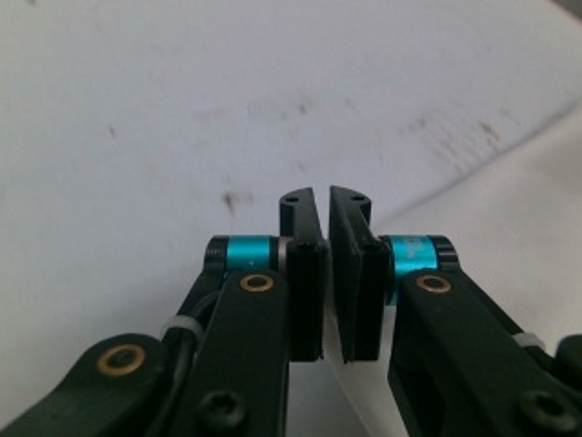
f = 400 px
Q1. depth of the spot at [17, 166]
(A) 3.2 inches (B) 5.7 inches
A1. (B) 5.7 inches

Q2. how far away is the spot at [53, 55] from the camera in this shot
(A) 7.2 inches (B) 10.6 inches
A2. (A) 7.2 inches

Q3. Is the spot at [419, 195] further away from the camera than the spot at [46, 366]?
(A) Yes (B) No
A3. (A) Yes

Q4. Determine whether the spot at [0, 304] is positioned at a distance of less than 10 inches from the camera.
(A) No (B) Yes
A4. (B) Yes

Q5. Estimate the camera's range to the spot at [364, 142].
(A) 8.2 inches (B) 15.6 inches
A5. (A) 8.2 inches

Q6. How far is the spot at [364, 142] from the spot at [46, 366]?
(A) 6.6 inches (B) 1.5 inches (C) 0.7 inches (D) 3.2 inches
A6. (A) 6.6 inches

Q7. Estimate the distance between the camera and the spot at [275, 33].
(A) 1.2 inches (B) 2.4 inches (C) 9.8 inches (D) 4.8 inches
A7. (C) 9.8 inches

